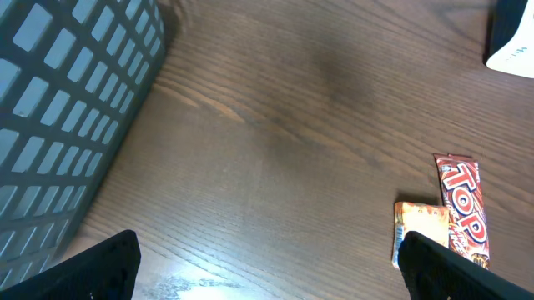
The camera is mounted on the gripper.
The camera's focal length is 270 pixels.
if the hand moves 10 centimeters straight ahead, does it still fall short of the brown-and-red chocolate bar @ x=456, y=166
yes
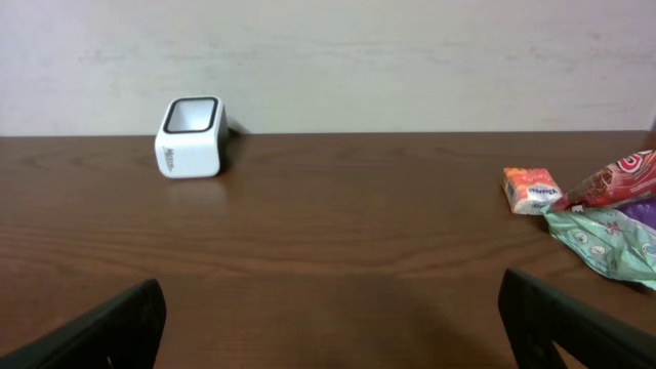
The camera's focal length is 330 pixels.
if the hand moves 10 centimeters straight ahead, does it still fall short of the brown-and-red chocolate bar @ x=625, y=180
yes
